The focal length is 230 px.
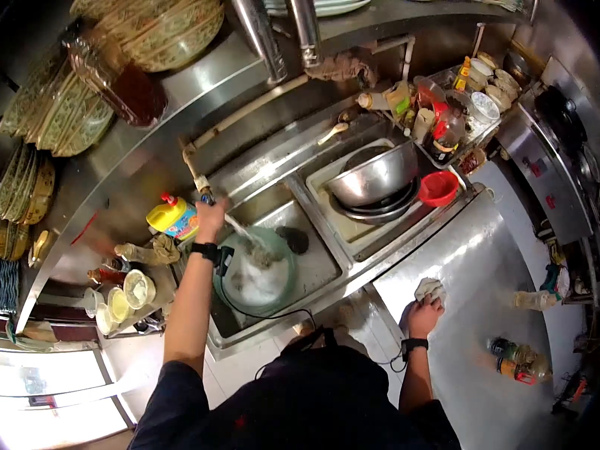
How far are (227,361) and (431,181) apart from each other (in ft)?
5.10

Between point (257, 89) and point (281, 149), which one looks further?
point (281, 149)

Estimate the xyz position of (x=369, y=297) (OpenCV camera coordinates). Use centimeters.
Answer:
(41.9, 42.9, 129.0)

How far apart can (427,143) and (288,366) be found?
35.72 inches

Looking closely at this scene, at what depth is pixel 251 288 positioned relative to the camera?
2.812 feet

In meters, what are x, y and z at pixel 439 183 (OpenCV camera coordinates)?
(0.545, -0.156, 0.764)

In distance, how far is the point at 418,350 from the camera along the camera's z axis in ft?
1.53

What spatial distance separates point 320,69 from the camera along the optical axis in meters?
0.55

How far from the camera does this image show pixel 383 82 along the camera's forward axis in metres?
0.75

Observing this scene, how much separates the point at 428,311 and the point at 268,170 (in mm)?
732

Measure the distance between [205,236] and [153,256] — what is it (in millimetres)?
545

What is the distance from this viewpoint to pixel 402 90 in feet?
2.30

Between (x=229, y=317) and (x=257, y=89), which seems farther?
(x=229, y=317)

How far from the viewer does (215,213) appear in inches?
19.21

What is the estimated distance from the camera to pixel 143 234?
2.715 ft

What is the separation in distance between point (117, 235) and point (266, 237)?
0.69m

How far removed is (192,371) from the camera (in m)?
0.30

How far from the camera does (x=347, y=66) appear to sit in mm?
544

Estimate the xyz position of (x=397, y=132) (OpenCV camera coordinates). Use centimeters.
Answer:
(48.3, -44.9, 99.2)

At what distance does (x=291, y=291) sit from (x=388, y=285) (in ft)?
1.15
